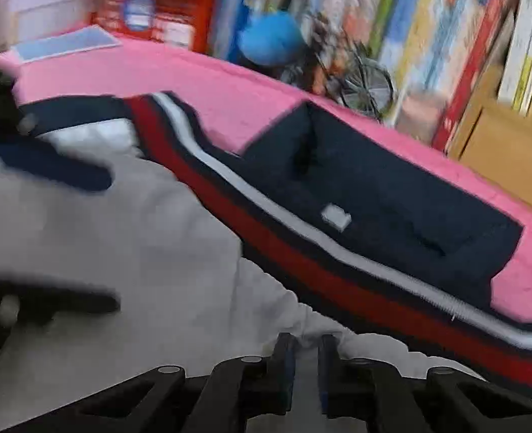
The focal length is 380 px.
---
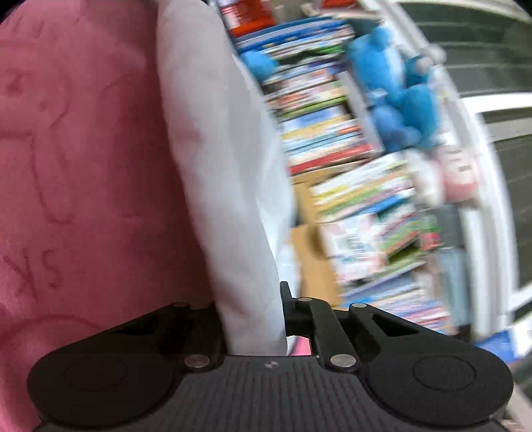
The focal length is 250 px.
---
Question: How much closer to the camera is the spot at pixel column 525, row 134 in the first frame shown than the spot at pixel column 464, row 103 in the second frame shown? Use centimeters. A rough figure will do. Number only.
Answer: 17

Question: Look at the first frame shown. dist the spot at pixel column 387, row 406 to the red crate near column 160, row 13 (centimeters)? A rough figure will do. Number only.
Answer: 62

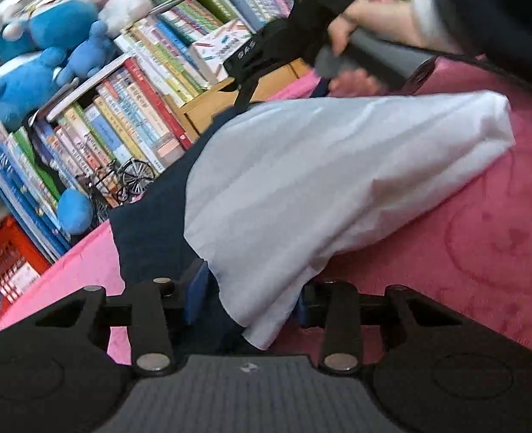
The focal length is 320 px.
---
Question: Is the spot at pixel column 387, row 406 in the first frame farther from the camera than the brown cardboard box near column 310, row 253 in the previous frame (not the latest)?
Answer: Nope

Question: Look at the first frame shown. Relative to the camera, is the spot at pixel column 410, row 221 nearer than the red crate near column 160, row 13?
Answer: Yep

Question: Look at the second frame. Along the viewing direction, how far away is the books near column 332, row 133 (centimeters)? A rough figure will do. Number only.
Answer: 47

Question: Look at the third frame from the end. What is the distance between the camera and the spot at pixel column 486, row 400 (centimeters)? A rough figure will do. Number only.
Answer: 7

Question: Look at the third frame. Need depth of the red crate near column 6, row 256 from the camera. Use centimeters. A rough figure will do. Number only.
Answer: 43

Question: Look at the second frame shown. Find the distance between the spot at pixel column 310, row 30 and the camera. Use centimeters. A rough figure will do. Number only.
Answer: 42

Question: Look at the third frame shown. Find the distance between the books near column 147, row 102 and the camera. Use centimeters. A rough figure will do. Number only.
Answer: 54

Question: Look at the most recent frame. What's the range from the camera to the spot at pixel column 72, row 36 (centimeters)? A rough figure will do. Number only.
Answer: 45

